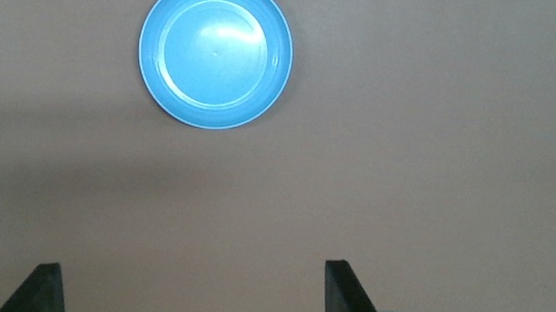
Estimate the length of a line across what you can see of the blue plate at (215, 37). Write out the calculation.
Physical size ≈ 19.6 cm
Edge pixels: (139, 51), (291, 51)
Size in pixels = 291 − 139 = 152 px
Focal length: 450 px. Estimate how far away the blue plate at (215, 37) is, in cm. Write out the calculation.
Depth = focal length × physical size ÷ size in pixels = 450 × 19.6 ÷ 152 = 58.0 cm
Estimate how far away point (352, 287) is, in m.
0.13
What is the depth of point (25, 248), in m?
0.62
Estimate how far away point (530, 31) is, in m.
0.60
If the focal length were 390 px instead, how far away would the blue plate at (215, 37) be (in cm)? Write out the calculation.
Depth = focal length × physical size ÷ size in pixels = 390 × 19.6 ÷ 152 = 50.3 cm
